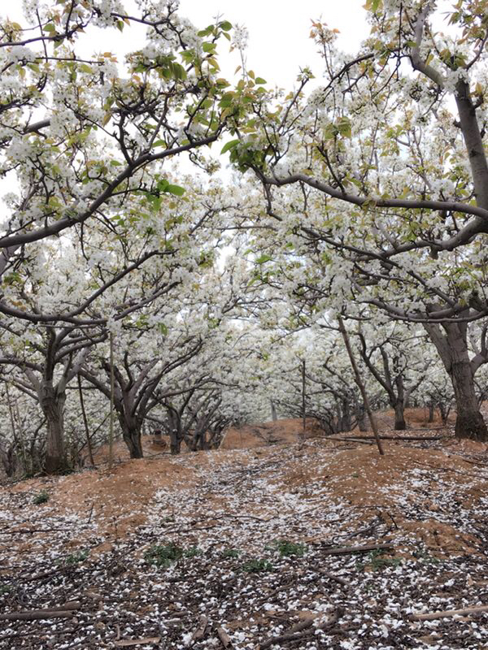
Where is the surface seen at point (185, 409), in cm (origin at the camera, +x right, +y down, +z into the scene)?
(-308, 450, 2506)

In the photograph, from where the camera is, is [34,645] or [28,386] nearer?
[34,645]

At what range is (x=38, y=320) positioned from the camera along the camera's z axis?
499 cm

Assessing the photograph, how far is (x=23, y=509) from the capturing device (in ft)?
27.9

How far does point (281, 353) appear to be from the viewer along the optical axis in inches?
866

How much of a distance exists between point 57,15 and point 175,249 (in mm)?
2342

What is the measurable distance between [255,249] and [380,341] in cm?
505

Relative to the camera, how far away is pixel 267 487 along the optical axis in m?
8.83

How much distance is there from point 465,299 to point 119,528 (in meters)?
5.60

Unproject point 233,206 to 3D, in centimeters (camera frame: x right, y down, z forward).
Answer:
(-24, -280, 1118)

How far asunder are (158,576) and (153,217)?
12.7 feet

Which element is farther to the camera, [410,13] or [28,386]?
[28,386]

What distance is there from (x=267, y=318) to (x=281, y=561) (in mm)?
8001

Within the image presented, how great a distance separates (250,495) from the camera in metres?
8.38

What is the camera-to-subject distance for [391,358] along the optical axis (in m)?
20.0

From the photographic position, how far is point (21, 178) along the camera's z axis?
4320 millimetres

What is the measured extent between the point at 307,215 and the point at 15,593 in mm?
5283

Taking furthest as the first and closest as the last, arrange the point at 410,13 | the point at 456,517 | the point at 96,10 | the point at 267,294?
the point at 267,294, the point at 456,517, the point at 410,13, the point at 96,10

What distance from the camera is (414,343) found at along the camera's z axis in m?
17.7

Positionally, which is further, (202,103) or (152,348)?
(152,348)

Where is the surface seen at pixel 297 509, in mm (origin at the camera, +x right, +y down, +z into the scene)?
(797, 2756, 7078)

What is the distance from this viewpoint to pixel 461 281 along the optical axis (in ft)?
18.8

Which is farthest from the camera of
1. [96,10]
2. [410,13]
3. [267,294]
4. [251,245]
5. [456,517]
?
[267,294]
